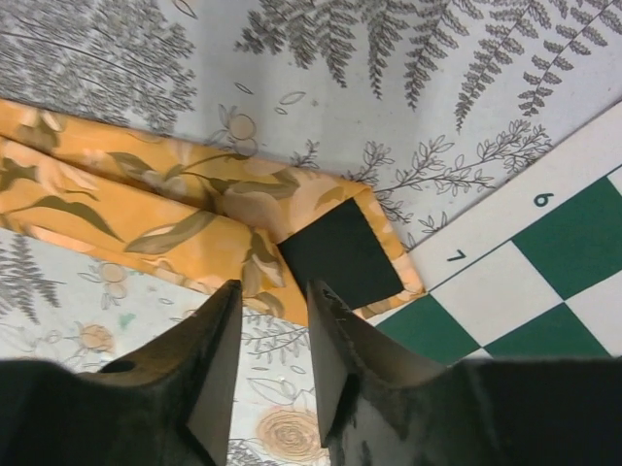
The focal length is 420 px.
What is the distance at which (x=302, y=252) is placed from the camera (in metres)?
0.174

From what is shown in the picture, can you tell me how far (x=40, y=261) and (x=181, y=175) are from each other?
9.1cm

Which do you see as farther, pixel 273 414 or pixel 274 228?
pixel 273 414

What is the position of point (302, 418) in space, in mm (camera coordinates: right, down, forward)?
(-5, 97, 219)

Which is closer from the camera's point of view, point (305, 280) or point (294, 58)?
point (294, 58)

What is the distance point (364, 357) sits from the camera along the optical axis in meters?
0.080

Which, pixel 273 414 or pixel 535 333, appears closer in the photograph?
pixel 535 333

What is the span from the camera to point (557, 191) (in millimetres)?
158

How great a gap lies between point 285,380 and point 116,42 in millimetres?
166

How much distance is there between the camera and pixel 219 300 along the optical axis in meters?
0.120

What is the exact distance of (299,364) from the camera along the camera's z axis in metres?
0.203

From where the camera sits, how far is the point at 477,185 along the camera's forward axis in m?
0.161

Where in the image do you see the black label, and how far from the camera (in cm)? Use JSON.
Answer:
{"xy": [340, 254], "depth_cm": 17.3}

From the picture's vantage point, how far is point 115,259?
0.181m

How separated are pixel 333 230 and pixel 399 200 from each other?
0.028 m

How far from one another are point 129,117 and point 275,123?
0.058 metres

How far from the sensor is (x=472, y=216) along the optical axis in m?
0.165

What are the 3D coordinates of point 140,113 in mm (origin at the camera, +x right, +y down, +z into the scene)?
(-66, -47, 159)
